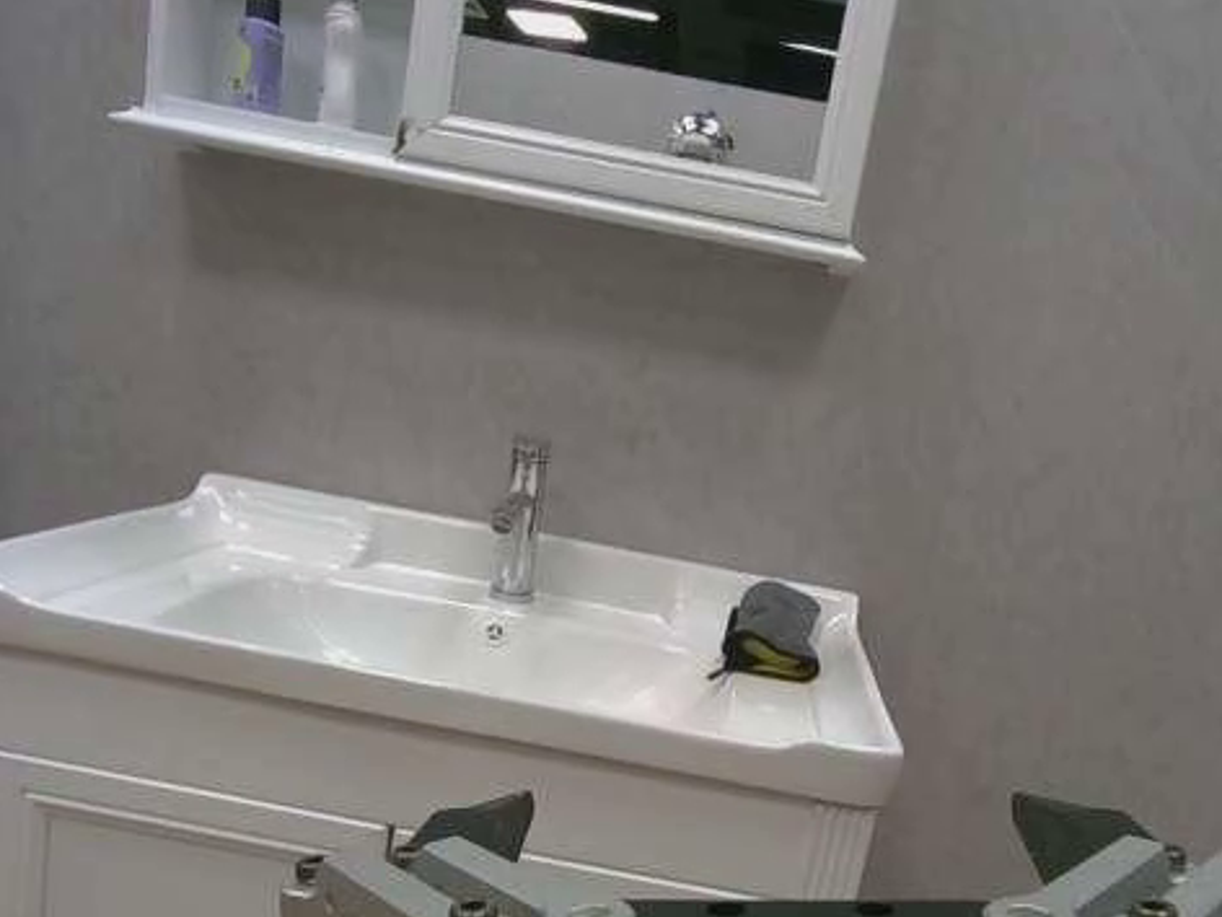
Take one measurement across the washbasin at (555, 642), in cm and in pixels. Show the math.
Actual size ~ 78.8 cm
Endpoints: (7, 541), (880, 703)
Size in pixels = sqrt((880 - 7)**2 + (703 - 541)**2) = 888 px
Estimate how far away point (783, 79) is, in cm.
104.5
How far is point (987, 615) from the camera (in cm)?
123.3
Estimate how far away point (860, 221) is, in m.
1.141
